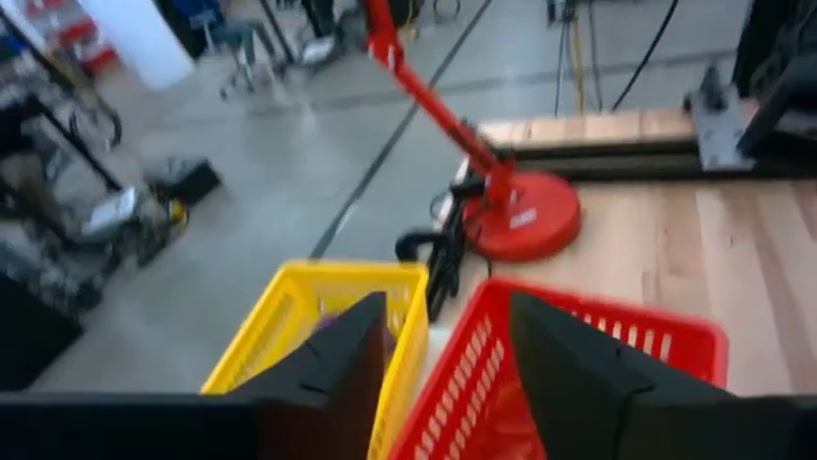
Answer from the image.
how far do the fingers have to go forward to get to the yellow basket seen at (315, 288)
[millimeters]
162 millimeters along the approach axis.
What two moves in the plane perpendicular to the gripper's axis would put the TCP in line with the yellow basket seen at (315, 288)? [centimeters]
You'd move 7.8 centimeters to the left and 7.8 centimeters down.
